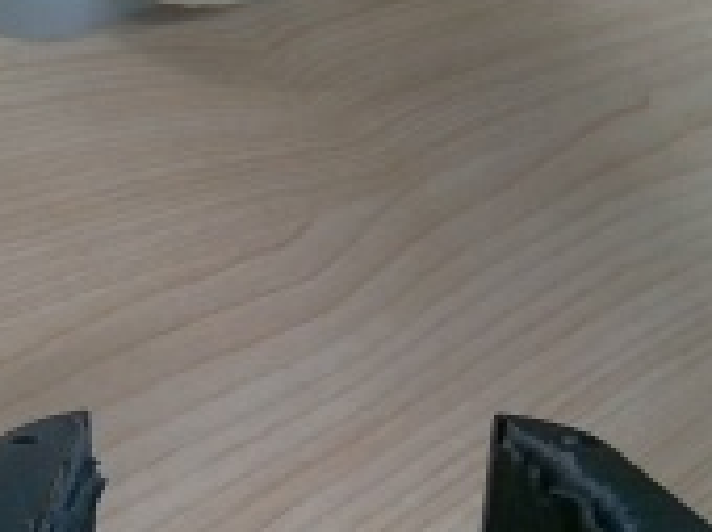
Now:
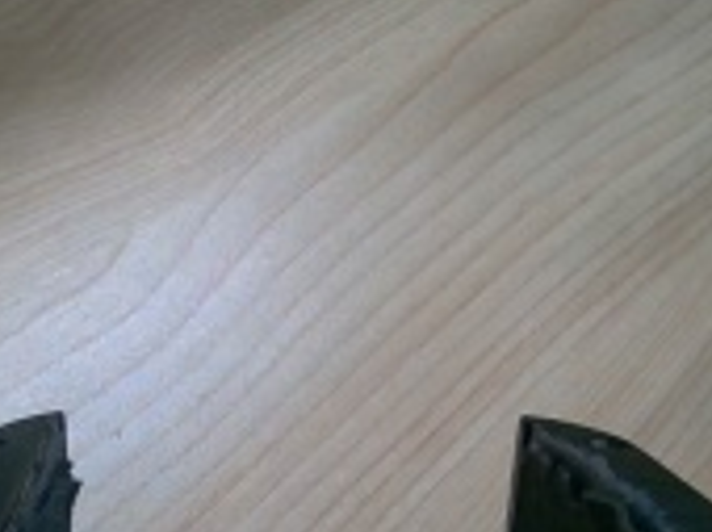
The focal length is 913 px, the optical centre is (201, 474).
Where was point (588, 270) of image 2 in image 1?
[668, 330]
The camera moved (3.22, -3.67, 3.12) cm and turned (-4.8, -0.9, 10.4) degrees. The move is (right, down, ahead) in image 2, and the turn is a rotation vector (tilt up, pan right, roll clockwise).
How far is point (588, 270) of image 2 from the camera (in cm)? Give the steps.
Match in image 1: (668, 330)
Lens distortion: small
Without the rotation = (668, 330) rotated by (4.8, 0.9, -10.4) degrees = (654, 163)
Disparity in y = 163 - 270 = -107 px
Pixels from centre = 163 - 474 = -311 px
Depth = (focal length × move down - pixels from centre × move ahead) / disparity = (913 × (-3.67) - (-311) × 3.12) / (-107) = (-3350.71 - (-970.32)) / (-107) = -2380.39 / (-107) = 22.2 cm
